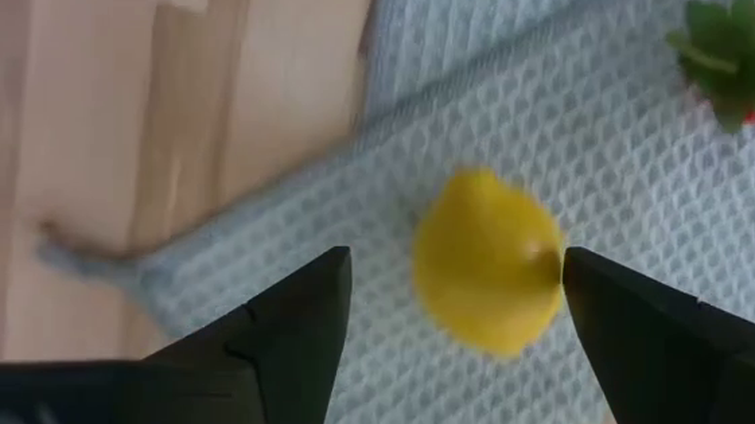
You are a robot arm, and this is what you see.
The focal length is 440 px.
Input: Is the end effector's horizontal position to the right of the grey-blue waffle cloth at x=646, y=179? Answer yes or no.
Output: no
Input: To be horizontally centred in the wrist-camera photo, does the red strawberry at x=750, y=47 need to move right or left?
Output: left
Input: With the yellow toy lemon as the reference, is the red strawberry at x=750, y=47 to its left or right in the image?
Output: right
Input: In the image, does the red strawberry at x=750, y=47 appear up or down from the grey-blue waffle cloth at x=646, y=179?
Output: up
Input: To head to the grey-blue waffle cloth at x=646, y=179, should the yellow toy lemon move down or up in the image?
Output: up
